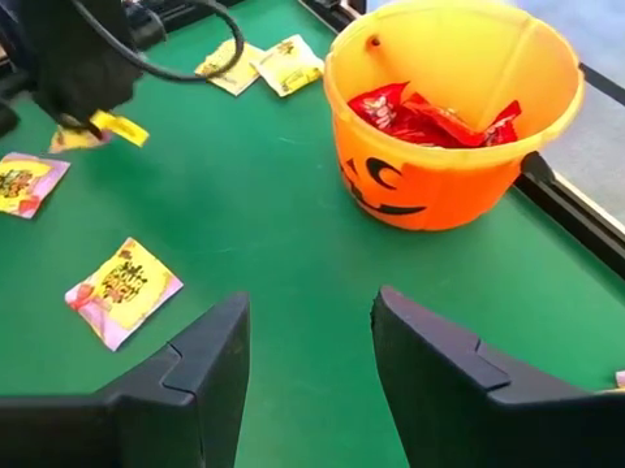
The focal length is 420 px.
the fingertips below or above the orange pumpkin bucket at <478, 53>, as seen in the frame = below
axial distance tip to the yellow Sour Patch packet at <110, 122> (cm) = 31
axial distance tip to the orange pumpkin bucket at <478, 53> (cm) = 30
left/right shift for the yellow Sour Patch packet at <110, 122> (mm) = 165 to the left
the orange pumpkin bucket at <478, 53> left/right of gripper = right
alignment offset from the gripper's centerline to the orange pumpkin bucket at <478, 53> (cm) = 16 to the right, then 7 up
